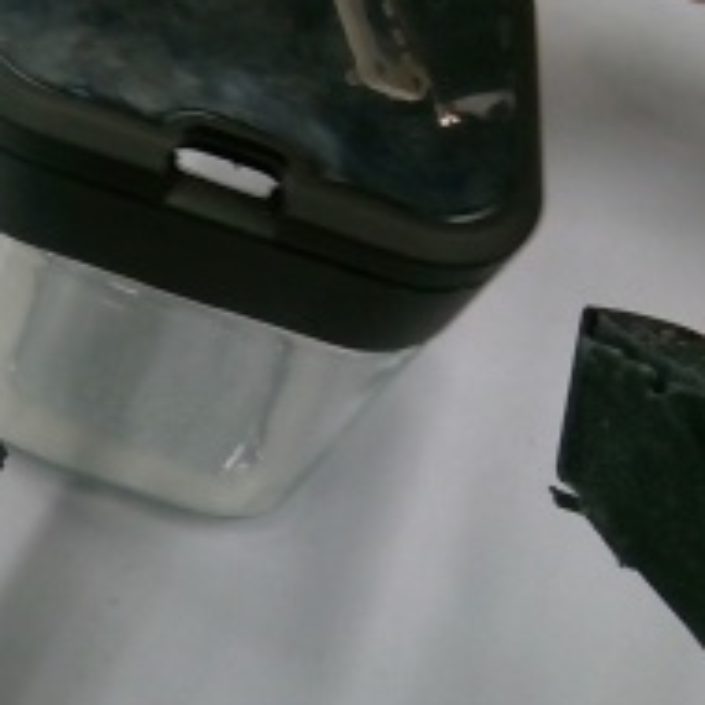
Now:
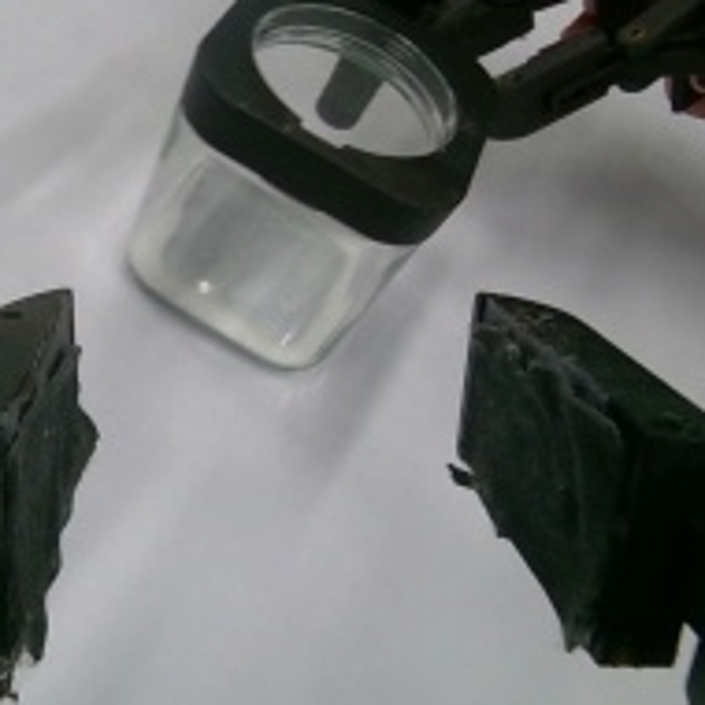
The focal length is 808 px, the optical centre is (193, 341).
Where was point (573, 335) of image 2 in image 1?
on the gripper
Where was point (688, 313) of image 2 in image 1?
out of view
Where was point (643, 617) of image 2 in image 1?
on the gripper
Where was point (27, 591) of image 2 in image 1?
on the gripper
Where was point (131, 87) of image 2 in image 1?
out of view
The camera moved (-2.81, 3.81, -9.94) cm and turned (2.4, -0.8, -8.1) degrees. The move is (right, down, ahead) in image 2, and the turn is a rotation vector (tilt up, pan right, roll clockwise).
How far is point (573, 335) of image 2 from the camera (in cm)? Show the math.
In image 1: it moves with the camera, so can't triangulate
Depth ≈ 9.0 cm
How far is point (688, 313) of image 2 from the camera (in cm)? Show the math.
In image 1: out of view, so can't triangulate
Depth ≈ 32.4 cm
